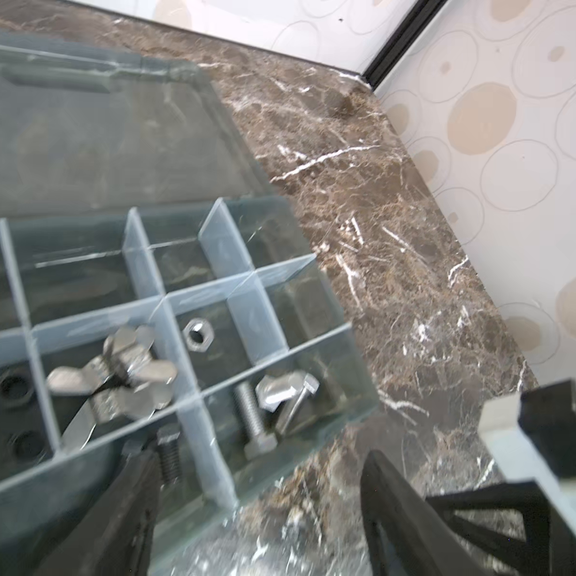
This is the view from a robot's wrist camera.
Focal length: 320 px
- From the wrist camera, does the thin divider at <43, 399> show up left or right of the gripper? Answer in a sentence.
- Measured against the claw, the thin divider at <43, 399> lies left.
- From the wrist camera, does the marble at <443, 356> show up left or right of the gripper? Answer in a sentence.
- Measured against the claw, the marble at <443, 356> lies right.
- What distance along the pointing axis separates the jaws from the silver screw at <261, 445>? Answer in a sentence.
- The approach depth from the fingertips to the silver screw at <261, 445> is about 98mm.
- What advance is still needed to bring the fingertips level with the marble at <443, 356>? Answer in a sentence.
- Moving straight along its axis, the tool tip reaches the level of the marble at <443, 356> after 264mm.
